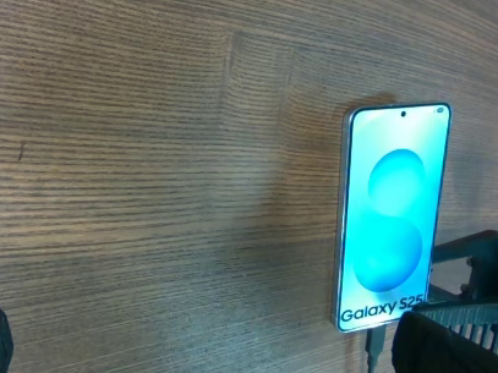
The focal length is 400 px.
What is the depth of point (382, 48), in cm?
22.8
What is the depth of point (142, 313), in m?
0.19
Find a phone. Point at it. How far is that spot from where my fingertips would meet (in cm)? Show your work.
Where the fingertips would meet: pixel (204, 331), depth: about 9.5 cm
Phone: pixel (394, 147), depth: about 23.7 cm
Forward = object depth - fingertip depth = 23.7 - 9.5 = 14.2 cm
Right of the fingertips: about 11.2 cm
Down from the fingertips: about -6.0 cm
Total distance = sqrt(forward^2 + right^2 + down^2) = sqrt(14.2^2 + 11.2^2 + (-6.0)^2) = 19.1 cm
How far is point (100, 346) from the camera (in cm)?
17.9
